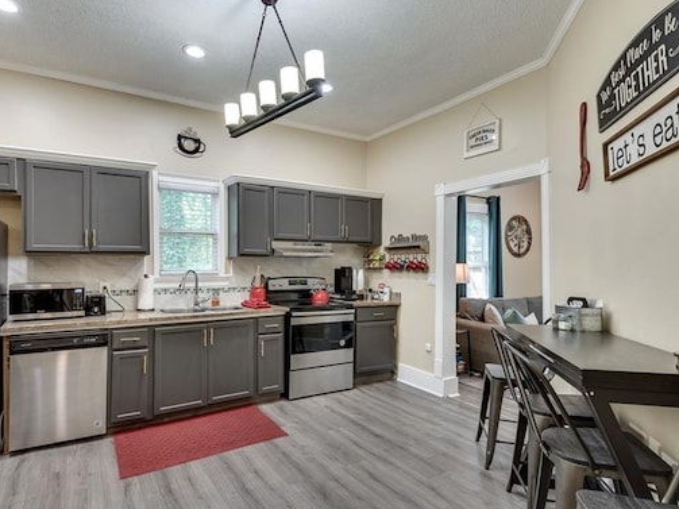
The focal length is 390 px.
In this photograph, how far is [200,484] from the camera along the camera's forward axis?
239cm

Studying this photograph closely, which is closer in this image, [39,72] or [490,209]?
[39,72]

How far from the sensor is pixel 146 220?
3.46 meters

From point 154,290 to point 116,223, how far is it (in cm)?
78

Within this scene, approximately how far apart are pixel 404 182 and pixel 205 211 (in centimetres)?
240

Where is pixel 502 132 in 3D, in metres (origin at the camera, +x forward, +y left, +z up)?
(3.82, -1.51, 1.14)

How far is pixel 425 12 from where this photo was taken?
9.19 ft

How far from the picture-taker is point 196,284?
391 centimetres

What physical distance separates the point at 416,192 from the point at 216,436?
334 centimetres

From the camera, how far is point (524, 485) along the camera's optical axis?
7.18 ft

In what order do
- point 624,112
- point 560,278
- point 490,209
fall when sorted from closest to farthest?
point 624,112
point 560,278
point 490,209

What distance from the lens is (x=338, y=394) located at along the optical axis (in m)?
4.15

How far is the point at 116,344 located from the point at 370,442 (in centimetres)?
219

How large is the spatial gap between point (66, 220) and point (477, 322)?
15.6ft

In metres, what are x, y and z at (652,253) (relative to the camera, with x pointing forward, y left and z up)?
(1.91, -1.42, 0.00)

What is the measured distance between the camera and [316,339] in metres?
4.12

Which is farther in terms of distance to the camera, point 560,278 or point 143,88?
point 143,88

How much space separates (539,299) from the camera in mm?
6282

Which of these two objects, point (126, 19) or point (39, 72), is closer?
point (126, 19)

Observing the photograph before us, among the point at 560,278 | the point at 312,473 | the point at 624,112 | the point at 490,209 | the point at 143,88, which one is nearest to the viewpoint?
the point at 624,112

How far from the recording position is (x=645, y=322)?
1.95m

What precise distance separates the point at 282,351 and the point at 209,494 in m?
1.72

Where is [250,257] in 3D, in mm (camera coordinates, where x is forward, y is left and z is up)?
(4336, 1028, -34)
